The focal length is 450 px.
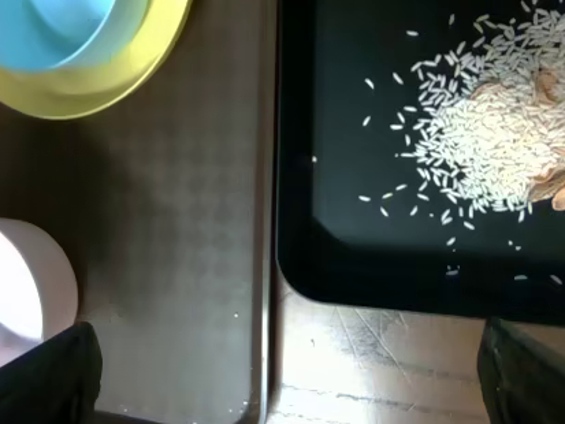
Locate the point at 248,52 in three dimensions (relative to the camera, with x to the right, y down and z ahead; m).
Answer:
(-0.020, -0.094, 0.259)

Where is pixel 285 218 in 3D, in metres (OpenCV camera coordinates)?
(0.002, 0.003, 0.251)

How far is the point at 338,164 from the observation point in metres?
0.25

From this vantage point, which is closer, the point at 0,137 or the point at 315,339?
the point at 315,339

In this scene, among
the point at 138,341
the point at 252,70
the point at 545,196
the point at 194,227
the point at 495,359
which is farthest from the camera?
the point at 138,341

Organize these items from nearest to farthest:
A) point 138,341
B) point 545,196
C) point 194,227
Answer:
point 545,196, point 194,227, point 138,341

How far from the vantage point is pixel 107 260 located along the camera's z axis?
30.2cm

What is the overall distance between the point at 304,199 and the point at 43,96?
18.8 cm

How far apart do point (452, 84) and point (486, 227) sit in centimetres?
7.8

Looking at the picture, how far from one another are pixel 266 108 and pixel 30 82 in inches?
6.50

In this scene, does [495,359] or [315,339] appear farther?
[315,339]

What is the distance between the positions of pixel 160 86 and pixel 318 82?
0.330 ft

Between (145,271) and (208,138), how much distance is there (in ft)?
0.32

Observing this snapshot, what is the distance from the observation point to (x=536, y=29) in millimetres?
219

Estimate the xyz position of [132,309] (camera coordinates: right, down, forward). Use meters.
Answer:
(-0.102, 0.066, 0.302)

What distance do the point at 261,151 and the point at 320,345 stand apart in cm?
12.3

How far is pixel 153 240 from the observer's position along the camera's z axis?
0.29 meters

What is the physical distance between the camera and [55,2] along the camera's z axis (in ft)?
0.93

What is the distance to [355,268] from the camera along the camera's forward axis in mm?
258

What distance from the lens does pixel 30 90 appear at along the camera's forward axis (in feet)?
0.96

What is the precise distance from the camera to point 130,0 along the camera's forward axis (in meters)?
0.24

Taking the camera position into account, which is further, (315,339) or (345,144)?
(315,339)

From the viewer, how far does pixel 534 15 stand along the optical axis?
21.8 centimetres
